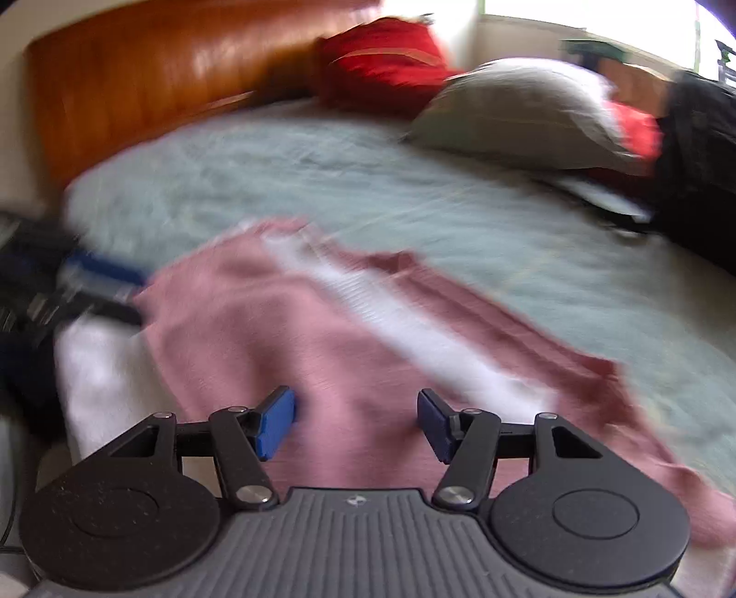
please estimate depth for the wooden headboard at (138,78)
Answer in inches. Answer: Looks like 28.8 in.
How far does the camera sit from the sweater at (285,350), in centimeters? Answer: Estimated at 19.6 cm.
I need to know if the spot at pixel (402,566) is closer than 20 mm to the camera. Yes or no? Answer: No.
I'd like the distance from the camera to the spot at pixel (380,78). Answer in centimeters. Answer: Roughly 76.1 cm.
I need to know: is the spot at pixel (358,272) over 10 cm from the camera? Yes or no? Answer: Yes.
